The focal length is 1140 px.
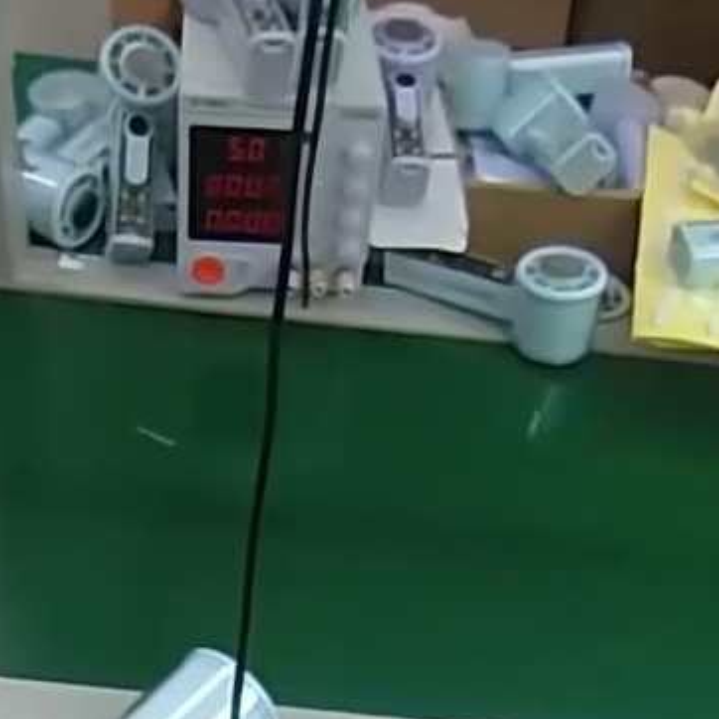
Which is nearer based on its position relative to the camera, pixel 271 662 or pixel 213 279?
pixel 213 279

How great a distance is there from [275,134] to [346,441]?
27.0 cm

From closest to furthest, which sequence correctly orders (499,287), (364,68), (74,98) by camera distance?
(364,68)
(499,287)
(74,98)

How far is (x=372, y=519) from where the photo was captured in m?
0.906

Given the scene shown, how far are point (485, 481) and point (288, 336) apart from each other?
195 millimetres

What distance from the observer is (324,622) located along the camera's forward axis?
935mm

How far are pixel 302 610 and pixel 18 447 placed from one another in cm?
27.0

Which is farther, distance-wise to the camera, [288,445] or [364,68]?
[288,445]

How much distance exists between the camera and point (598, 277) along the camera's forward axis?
746 millimetres

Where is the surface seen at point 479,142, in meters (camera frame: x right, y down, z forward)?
(0.094, -0.170, 0.903)

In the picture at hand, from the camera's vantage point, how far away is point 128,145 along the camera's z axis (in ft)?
2.633

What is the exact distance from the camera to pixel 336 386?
86.1 centimetres

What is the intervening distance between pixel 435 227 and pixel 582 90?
0.757 ft

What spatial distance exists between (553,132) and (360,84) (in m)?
0.229

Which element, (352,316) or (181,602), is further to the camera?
(181,602)

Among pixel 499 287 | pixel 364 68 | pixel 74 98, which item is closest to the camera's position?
pixel 364 68

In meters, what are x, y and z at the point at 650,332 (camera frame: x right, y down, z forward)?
(0.184, -0.017, 0.726)

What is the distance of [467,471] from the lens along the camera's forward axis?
878mm

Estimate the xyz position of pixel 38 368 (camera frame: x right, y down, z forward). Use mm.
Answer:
(-258, 7, 909)

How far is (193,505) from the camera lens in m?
0.907

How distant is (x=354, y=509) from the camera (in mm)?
901

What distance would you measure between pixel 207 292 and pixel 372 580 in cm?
29.5

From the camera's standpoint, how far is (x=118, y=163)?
0.816 m
